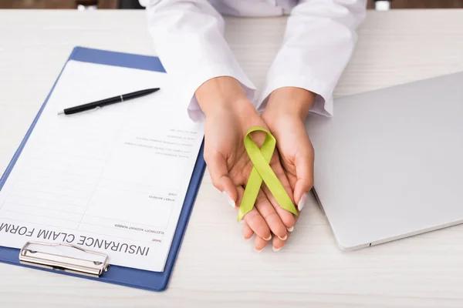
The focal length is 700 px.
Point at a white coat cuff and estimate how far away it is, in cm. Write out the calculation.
Pixel: (305, 84)
Edges: (265, 85), (332, 98)
Size in the image = sqrt((332 - 265)^2 + (98 - 85)^2) = 68 px
True size ≈ 8.8 cm
Distance = focal length * true size / size in the image = 700 * 8.8 / 68 = 90.6 cm
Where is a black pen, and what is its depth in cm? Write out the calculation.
Pixel: (107, 102)
Edges: (58, 113), (159, 88)
Size in the image = sqrt((159 - 58)^2 + (113 - 88)^2) = 104 px
True size ≈ 13.9 cm
Distance = focal length * true size / size in the image = 700 * 13.9 / 104 = 93.6 cm
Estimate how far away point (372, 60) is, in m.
0.992
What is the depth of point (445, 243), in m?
0.801
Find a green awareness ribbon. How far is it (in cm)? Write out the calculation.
Pixel: (262, 175)
Edges: (257, 126), (282, 207)
Size in the image = sqrt((282 - 257)^2 + (207 - 126)^2) = 85 px
True size ≈ 10.0 cm
Distance = focal length * true size / size in the image = 700 * 10.0 / 85 = 82.4 cm
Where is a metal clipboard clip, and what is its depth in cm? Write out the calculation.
Pixel: (64, 260)
Edges: (19, 252), (108, 267)
Size in the image = sqrt((108 - 19)^2 + (267 - 252)^2) = 90 px
True size ≈ 10.0 cm
Distance = focal length * true size / size in the image = 700 * 10.0 / 90 = 77.8 cm
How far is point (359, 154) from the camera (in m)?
0.861
